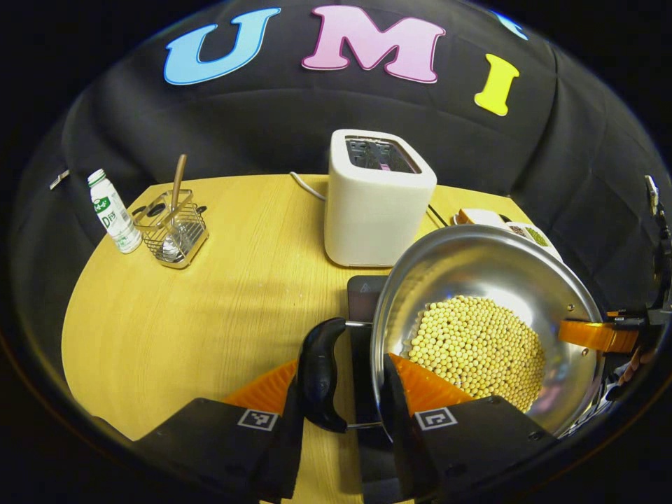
**Question:** Calculate the distance from pixel (173, 157) to pixel (208, 117). Answer in inches. Reply in plain English.
**Answer:** roughly 7.0in

**Question:** Report the depth value at pixel (306, 309). Answer in inches. Reply in plain English.
**Answer:** Maybe 11.1in.

**Question:** Does pixel (318, 351) or pixel (348, 113) sit farther from the camera? Reply in plain English.
**Answer:** I'd go with pixel (348, 113).

**Question:** Work out how far pixel (383, 386) is from the camera's viewpoint. Answer in inches. Reply in plain English.
**Answer:** 3.9in, roughly.

